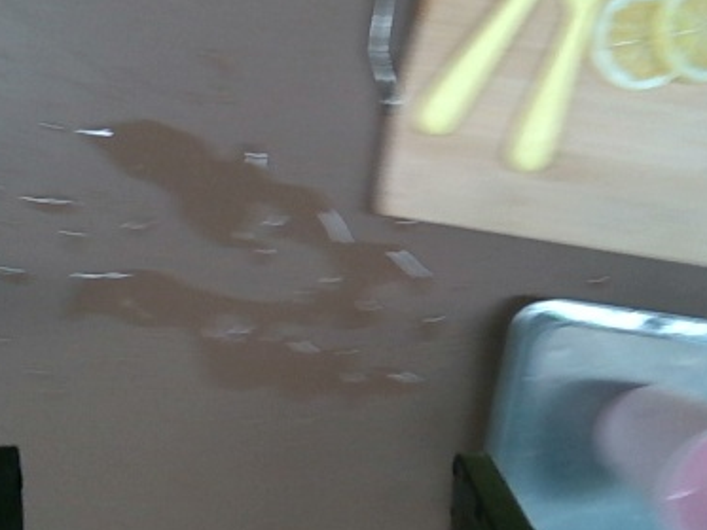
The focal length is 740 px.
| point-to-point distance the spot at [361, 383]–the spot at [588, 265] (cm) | 15.7 |
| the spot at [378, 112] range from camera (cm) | 43.2 |
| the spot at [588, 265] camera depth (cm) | 46.6 |
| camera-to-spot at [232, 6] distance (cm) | 41.0 |
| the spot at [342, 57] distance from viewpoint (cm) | 42.3 |
